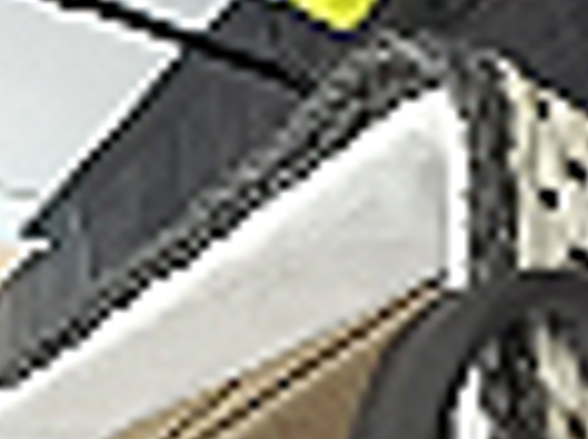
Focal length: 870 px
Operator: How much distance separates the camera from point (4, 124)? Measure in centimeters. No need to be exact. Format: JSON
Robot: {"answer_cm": 190}
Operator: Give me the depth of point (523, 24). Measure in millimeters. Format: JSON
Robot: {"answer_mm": 1248}
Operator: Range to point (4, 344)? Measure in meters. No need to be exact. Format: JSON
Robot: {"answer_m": 2.43}
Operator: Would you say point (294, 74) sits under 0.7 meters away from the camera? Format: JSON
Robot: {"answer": false}
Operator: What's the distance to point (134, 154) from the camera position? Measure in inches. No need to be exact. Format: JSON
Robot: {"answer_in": 80}
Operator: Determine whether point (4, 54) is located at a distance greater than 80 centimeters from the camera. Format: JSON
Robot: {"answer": true}
